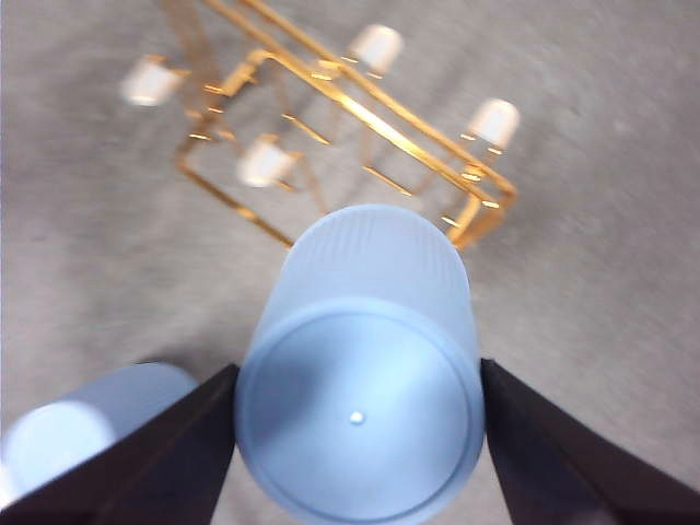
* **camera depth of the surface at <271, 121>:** 42 cm
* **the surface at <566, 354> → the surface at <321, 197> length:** 24 cm
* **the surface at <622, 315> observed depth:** 40 cm
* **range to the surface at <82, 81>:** 42 cm
